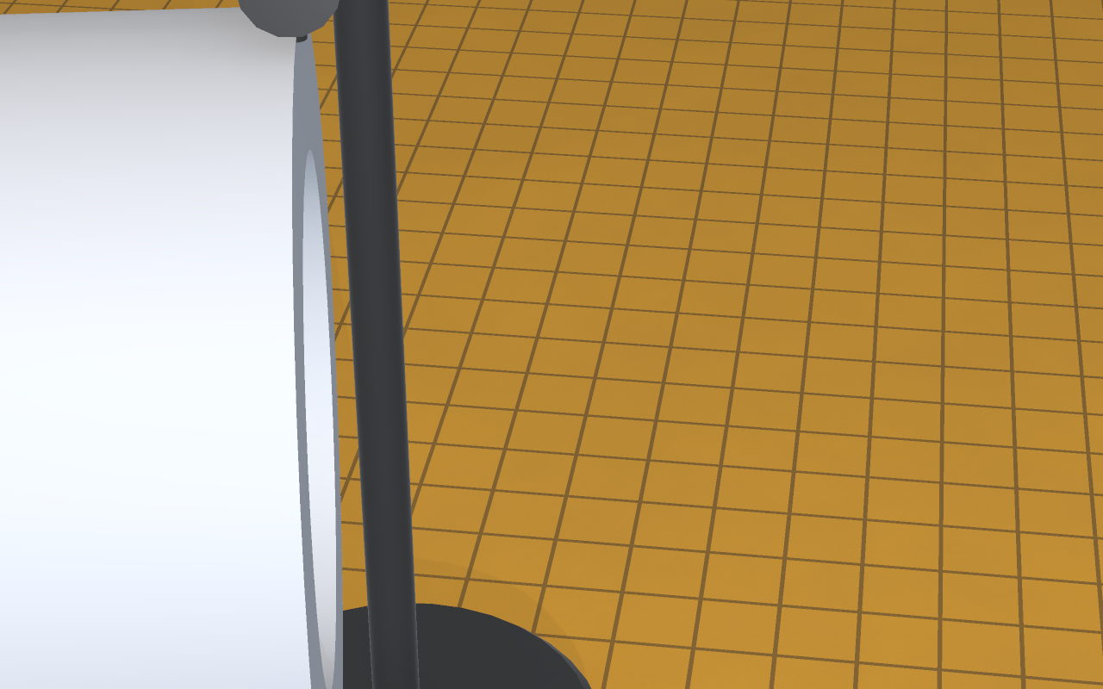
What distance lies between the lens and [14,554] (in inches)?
10.81

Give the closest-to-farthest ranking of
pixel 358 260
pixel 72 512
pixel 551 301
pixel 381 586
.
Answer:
pixel 72 512 < pixel 358 260 < pixel 381 586 < pixel 551 301

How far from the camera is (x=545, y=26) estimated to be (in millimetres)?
983

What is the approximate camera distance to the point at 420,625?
0.622 meters

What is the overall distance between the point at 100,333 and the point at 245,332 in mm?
17

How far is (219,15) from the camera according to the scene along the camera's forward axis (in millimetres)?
314

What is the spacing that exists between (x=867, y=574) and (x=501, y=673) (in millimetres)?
118

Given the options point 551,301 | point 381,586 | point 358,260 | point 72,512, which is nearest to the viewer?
point 72,512

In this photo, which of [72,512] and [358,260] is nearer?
[72,512]

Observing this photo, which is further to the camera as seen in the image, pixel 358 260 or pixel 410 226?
pixel 410 226

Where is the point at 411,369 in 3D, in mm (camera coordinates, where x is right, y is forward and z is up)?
(-45, 756, -8)

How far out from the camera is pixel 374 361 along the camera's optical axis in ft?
1.729

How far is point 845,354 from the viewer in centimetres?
76.2

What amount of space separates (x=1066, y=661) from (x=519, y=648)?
0.479 feet

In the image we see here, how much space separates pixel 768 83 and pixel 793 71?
1.5 cm

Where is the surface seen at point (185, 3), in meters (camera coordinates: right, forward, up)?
(-0.155, 1.005, 0.144)

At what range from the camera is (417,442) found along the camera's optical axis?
28.35 inches

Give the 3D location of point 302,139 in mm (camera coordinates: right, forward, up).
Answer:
(-33, 312, 27)

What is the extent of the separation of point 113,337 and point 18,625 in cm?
3.6

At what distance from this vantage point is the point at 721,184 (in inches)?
33.93

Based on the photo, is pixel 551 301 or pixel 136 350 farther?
pixel 551 301

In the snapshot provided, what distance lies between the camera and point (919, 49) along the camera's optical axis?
3.153ft
